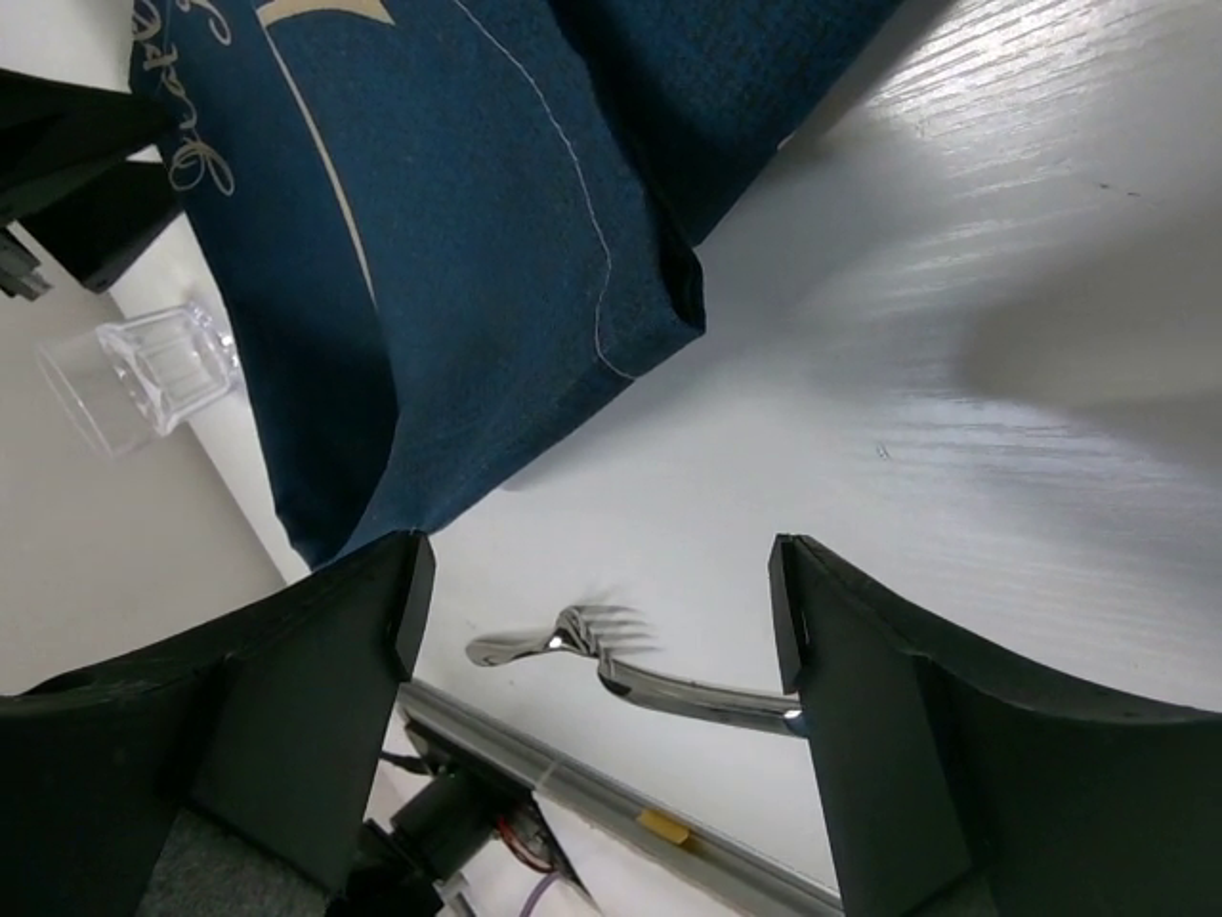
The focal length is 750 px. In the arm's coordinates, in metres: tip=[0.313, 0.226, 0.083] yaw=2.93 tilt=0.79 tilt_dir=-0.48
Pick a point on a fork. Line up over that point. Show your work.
Fork: pixel (592, 631)
Spot straight below the gripper: (792, 409)
Offset right in the image ≈ -0.077 m
Offset up in the image ≈ -0.155 m
Image right, in the arm's axes = (cos(yaw), sin(yaw)) = (cos(2.93), sin(2.93)) = (-0.978, 0.210)
Image up, in the arm's axes = (-sin(yaw), cos(yaw)) = (-0.210, -0.978)
Move = offset right × image right + offset up × image up = -0.077 × (-0.978, 0.210) + (-0.155) × (-0.210, -0.978) = (0.108, 0.135) m
Goal = tip + move = (0.313, 0.226) + (0.108, 0.135) = (0.421, 0.361) m
Distance to move = √(0.108² + 0.135²) = 0.173 m
Lined up already (within 0.02 m)? 0.173 ≥ 0.02, so no
